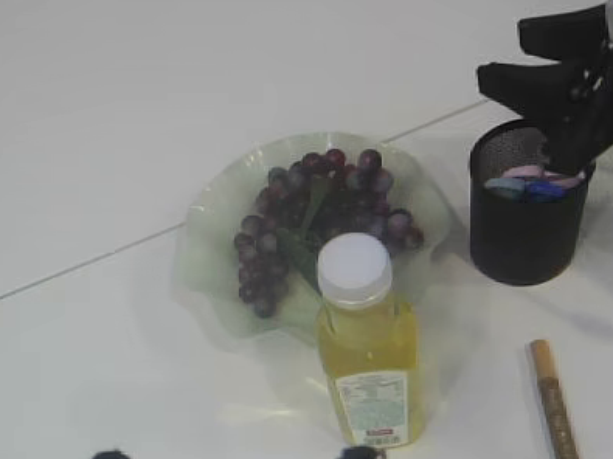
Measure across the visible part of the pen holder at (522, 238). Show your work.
True span ≈ 8.0 cm
Edge pixels: (471, 192), (581, 218)
Apparent span = √((581 − 471)² + (218 − 192)²) = 113 px
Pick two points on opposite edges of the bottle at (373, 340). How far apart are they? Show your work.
True span ≈ 5.9 cm
Edge pixels: (319, 343), (418, 338)
Apparent span = √((418 − 319)² + (343 − 338)²) = 99 px
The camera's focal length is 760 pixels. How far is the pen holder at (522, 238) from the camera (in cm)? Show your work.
Distance from the camera = focal length × true span ÷ apparent span = 760 × 8.0 ÷ 113 = 53.8 cm
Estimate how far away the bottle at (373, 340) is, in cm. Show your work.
Distance from the camera = focal length × true span ÷ apparent span = 760 × 5.9 ÷ 99 = 45.3 cm
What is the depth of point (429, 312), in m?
0.62
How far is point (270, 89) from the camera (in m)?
0.80
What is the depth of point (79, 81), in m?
0.89
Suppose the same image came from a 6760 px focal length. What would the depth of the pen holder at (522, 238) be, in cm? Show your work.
Distance from the camera = focal length × true span ÷ apparent span = 6760 × 8.0 ÷ 113 = 478.6 cm
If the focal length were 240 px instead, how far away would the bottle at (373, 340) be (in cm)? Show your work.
Distance from the camera = focal length × true span ÷ apparent span = 240 × 5.9 ÷ 99 = 14.3 cm
